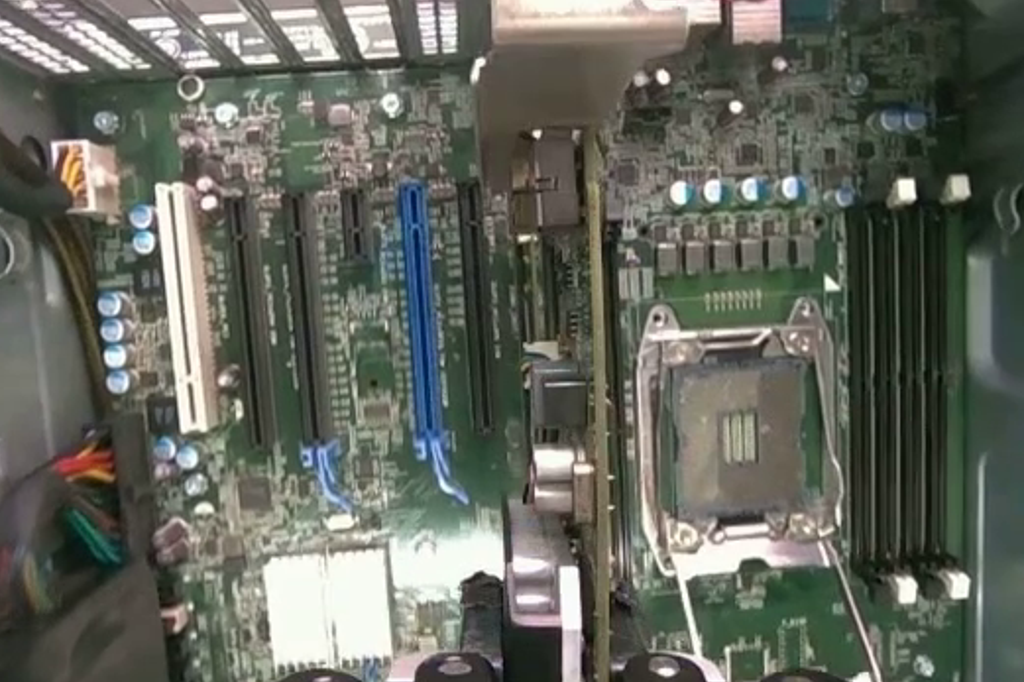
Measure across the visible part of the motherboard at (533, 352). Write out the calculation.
Real size ≈ 31.5 cm
Edges: (107, 353), (962, 351)
Size in pixels = √((962 - 107)² + (353 - 351)²) = 855 px
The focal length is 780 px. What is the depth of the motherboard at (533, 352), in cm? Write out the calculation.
Distance = focal length × real size / size in pixels = 780 × 31.5 / 855 = 28.7 cm
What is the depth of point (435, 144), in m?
0.277
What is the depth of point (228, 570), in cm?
28.7
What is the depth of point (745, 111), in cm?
28.1
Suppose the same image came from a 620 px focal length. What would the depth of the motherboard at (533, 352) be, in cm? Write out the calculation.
Distance = focal length × real size / size in pixels = 620 × 31.5 / 855 = 22.8 cm
